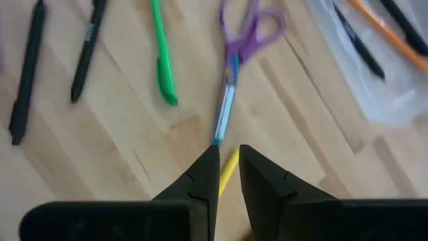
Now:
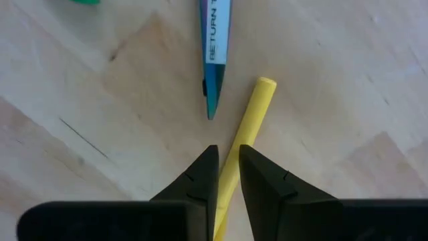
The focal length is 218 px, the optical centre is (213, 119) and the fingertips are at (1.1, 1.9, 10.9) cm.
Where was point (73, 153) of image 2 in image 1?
[130, 172]
